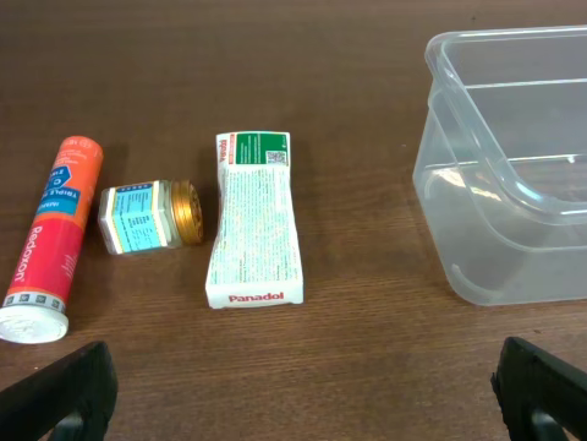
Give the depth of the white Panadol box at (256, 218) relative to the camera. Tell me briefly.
Estimated at 231 millimetres.
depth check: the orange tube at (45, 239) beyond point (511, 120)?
No.
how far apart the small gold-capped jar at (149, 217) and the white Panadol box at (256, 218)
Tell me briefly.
Estimated: 59 millimetres.
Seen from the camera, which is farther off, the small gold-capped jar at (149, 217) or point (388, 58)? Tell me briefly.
Point (388, 58), it's more distant.
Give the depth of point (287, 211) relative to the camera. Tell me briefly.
Maybe 235 millimetres.
